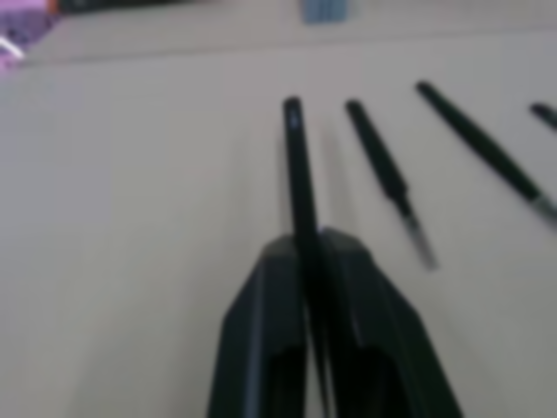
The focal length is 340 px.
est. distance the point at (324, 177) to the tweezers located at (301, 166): 4.6 centimeters
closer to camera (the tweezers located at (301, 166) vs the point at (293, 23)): the tweezers located at (301, 166)
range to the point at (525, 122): 17.4 centimeters
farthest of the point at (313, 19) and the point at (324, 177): the point at (313, 19)
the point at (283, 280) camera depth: 6.9 centimeters
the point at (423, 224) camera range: 13.7 centimeters
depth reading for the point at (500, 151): 15.7 centimeters
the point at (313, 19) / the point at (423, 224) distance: 22.3 centimeters
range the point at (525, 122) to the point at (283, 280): 17.4 centimeters
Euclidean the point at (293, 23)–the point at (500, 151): 21.8 centimeters
